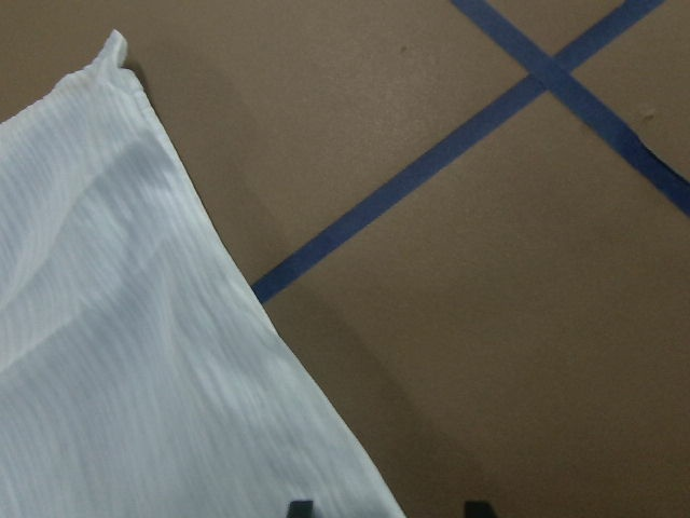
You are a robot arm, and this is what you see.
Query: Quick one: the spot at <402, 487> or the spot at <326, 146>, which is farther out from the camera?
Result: The spot at <326, 146>
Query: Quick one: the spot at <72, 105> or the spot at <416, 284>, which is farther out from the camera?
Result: The spot at <72, 105>
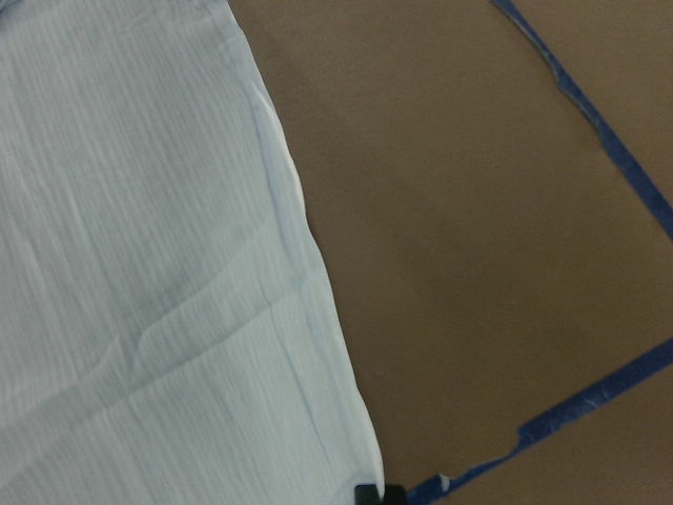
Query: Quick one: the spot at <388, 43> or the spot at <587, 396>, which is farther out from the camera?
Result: The spot at <388, 43>
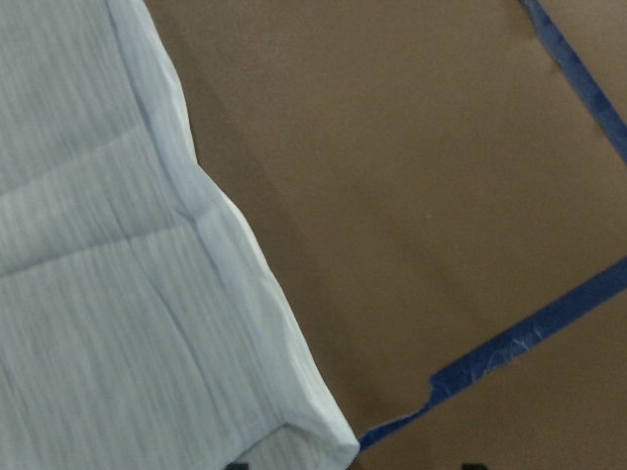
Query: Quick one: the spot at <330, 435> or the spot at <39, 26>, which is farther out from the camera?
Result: The spot at <39, 26>
